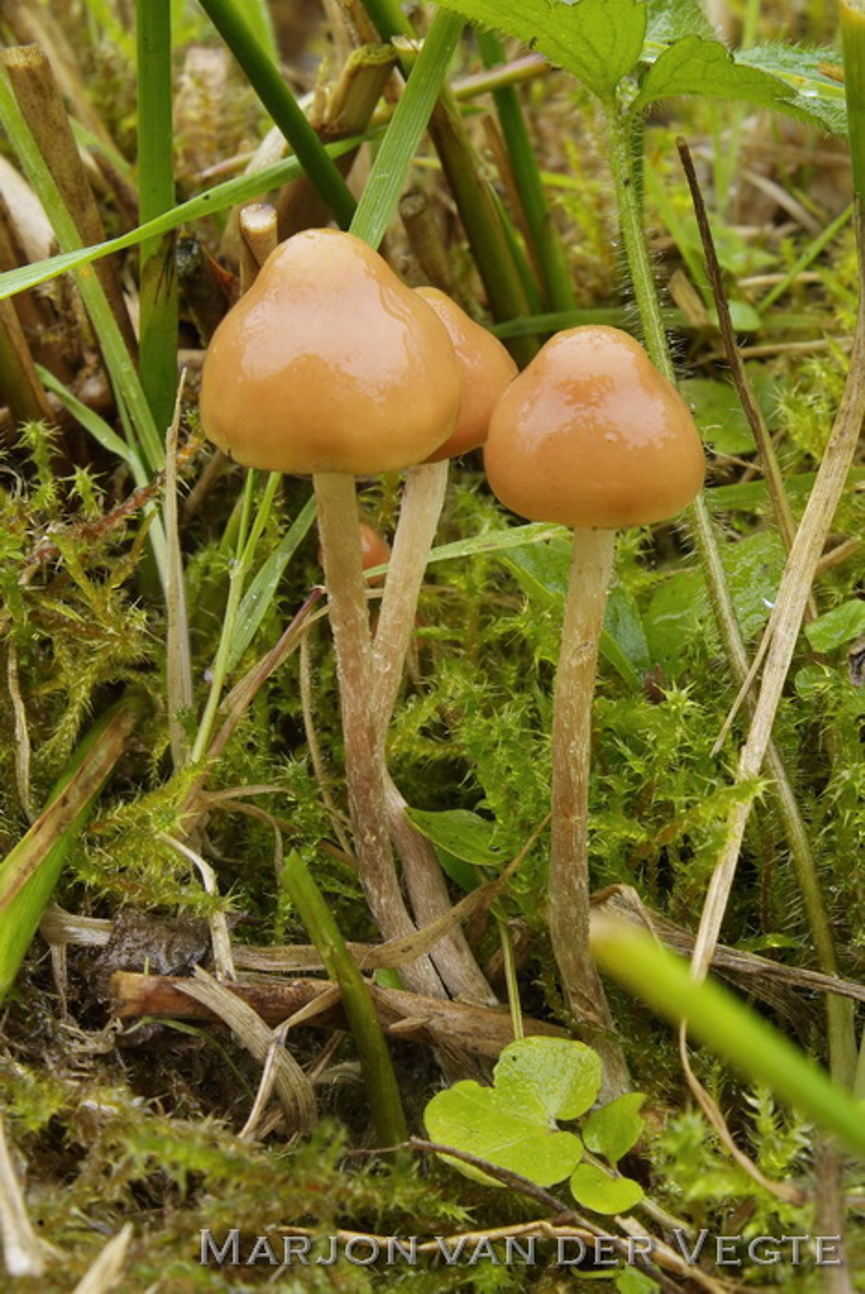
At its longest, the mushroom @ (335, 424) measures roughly 5cm.
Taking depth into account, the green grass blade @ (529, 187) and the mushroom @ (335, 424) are 7cm apart.
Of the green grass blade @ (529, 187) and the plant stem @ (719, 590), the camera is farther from the green grass blade.
